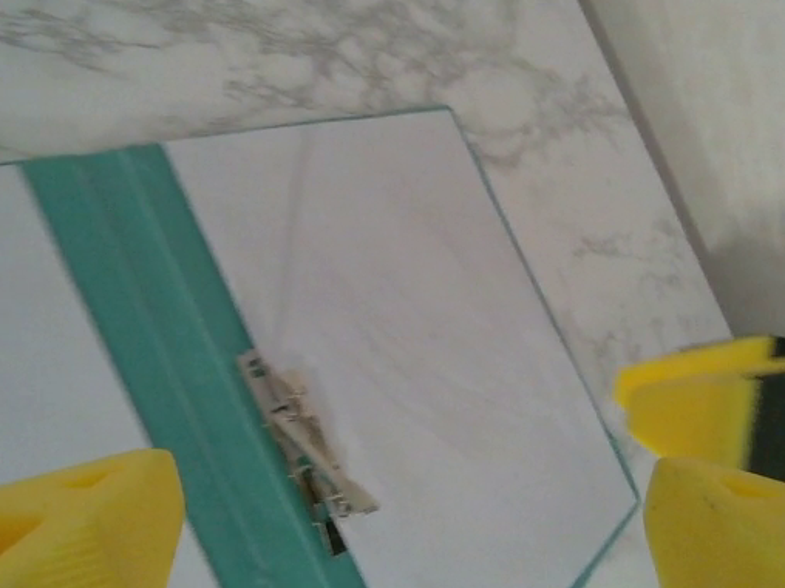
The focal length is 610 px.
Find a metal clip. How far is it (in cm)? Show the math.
Position in the image: (329, 493)
Endpoints: (255, 351), (346, 516)
Span in the image = sqrt((346 - 255)^2 + (516 - 351)^2) = 188 px
True span ≈ 8.4 cm
Depth = focal length * true span / span in the image = 610 * 8.4 / 188 = 27.3 cm
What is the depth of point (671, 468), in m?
0.087
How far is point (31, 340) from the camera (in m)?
0.220
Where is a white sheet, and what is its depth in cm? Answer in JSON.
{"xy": [377, 280], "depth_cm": 33.1}
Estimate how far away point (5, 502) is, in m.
0.073
